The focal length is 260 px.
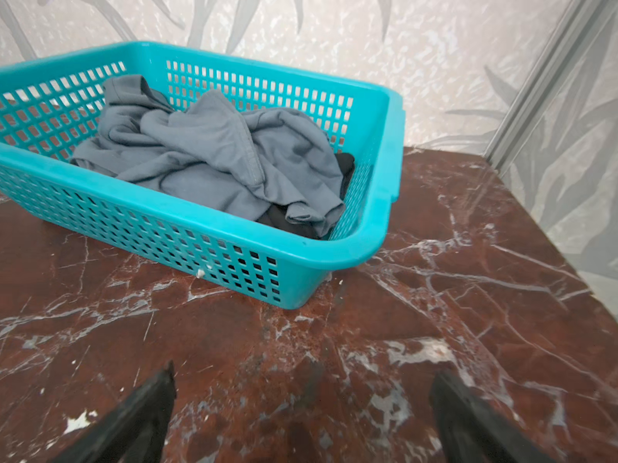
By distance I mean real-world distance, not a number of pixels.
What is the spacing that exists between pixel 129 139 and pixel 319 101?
204 mm

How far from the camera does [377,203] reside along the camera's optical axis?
0.465ft

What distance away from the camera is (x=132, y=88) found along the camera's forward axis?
288 millimetres

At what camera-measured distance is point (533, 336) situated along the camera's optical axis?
221mm

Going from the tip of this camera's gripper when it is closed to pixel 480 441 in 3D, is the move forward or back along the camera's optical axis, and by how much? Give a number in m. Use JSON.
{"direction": "back", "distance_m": 0.024}

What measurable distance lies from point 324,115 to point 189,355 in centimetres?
27.5

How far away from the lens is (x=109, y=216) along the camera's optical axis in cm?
17.7

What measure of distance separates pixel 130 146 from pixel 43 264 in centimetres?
12.0

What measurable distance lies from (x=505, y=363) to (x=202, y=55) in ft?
1.406

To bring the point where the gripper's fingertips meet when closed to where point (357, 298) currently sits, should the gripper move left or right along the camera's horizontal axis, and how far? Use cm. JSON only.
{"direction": "right", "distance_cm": 4.5}

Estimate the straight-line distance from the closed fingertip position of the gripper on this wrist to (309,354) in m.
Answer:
0.101

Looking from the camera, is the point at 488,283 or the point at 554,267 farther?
the point at 554,267

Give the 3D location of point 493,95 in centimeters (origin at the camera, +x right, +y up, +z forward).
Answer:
(29.5, 20.4, 42.9)

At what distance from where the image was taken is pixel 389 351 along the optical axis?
0.646 ft

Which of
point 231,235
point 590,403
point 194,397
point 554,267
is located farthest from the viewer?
point 554,267

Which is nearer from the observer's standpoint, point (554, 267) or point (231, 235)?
point (231, 235)

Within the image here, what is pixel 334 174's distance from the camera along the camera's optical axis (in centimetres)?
27.5

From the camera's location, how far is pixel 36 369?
161 mm

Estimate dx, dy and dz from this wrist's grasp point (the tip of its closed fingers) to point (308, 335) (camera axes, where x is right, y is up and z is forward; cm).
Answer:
(0.4, -2.3, 10.5)

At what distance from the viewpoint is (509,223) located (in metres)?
0.325

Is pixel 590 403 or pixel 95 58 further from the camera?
pixel 95 58

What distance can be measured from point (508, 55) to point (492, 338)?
40.1 cm

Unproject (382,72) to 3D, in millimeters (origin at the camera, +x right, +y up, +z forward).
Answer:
(117, 237, 420)

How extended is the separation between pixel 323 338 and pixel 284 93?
26.5 cm

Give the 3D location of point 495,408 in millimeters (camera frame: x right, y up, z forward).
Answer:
(125, -111, 179)

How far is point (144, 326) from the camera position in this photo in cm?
18.8

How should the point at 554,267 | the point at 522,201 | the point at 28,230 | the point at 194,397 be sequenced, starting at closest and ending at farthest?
the point at 194,397 < the point at 28,230 < the point at 554,267 < the point at 522,201
